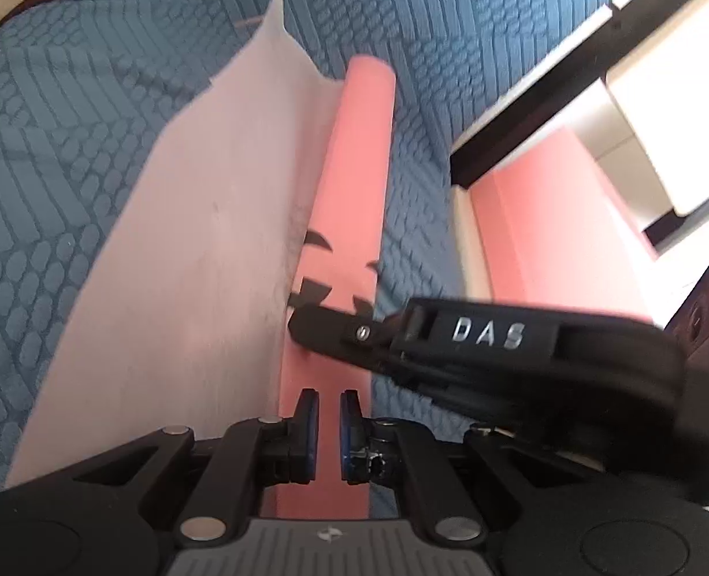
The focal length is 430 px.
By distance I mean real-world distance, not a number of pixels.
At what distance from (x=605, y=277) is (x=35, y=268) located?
0.347 m

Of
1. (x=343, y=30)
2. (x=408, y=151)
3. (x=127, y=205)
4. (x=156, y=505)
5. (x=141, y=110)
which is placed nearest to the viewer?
(x=156, y=505)

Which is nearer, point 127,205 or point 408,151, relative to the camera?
point 127,205

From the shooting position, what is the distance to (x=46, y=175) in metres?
0.158

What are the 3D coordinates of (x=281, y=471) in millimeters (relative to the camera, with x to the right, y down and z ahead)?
(-17, 43, 94)

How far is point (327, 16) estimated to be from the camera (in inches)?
12.15

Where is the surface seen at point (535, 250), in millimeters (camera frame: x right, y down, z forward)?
(154, -33, 347)

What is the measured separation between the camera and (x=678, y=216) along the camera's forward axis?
1.684ft

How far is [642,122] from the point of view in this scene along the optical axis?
15.07 inches

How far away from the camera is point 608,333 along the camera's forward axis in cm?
9.1

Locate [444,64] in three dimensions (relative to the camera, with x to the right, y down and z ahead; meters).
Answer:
(0.080, -0.197, 0.342)

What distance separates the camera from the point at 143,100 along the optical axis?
21.5 cm

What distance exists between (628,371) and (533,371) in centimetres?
2.5

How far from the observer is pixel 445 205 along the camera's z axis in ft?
1.256

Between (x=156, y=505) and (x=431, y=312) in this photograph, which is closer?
(x=156, y=505)

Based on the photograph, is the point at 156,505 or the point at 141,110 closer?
the point at 156,505

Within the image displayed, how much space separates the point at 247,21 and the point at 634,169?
78.5 centimetres

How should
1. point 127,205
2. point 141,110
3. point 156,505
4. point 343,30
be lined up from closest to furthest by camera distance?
point 156,505
point 127,205
point 141,110
point 343,30

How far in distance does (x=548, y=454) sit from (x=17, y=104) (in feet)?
0.862

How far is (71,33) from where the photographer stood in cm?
19.6

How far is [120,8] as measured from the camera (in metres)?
0.230

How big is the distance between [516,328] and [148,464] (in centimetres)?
9.5

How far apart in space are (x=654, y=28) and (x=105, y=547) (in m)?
0.499
